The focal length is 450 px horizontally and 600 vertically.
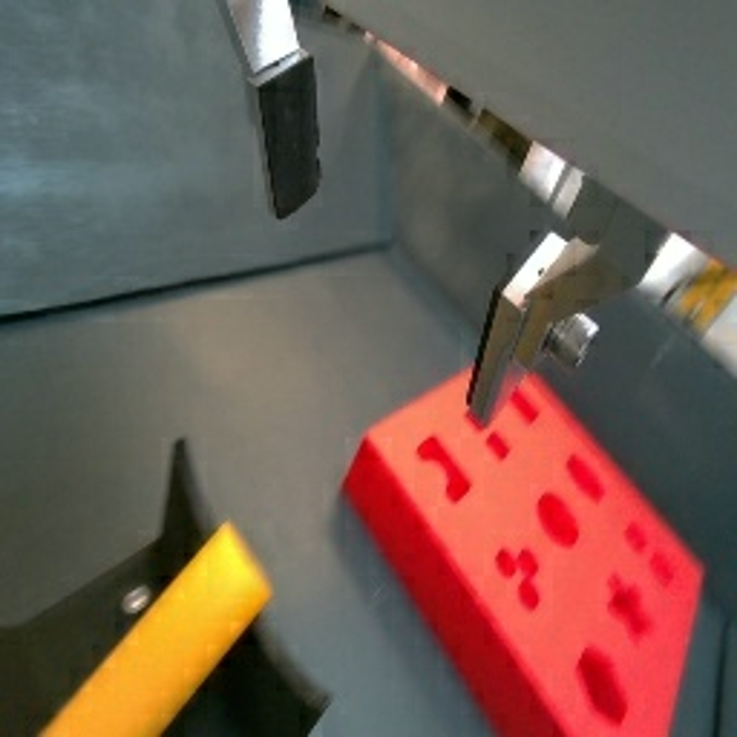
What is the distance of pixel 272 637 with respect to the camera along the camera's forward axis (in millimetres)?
206

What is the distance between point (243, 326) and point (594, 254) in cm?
36.2

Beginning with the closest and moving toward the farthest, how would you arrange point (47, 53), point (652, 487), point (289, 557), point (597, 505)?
point (289, 557) < point (47, 53) < point (597, 505) < point (652, 487)

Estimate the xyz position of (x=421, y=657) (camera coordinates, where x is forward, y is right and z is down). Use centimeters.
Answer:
(29.8, 4.1, 14.5)

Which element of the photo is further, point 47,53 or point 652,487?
point 652,487

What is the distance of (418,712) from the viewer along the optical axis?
0.277m

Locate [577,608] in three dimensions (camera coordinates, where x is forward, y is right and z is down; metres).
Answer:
(0.307, 0.150, 0.125)

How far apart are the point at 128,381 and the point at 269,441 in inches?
4.25

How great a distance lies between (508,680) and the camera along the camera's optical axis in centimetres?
27.4

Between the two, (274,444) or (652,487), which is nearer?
(274,444)

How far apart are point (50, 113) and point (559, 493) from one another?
45.8cm

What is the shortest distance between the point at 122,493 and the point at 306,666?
13.9cm

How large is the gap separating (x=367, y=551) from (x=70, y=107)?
0.339 metres

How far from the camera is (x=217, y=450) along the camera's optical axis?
326 mm

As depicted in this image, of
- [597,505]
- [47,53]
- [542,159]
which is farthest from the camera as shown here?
[542,159]

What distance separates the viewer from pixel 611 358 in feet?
1.607

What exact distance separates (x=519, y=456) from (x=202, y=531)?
26.6 cm

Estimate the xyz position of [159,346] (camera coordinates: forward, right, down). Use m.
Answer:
(0.358, -0.160, -0.013)

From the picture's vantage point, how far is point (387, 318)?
1.691 ft

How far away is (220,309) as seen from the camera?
41.1 cm

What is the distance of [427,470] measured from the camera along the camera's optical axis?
326 millimetres

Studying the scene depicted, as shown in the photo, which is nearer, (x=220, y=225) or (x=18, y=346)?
(x=18, y=346)

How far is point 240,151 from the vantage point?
451 millimetres
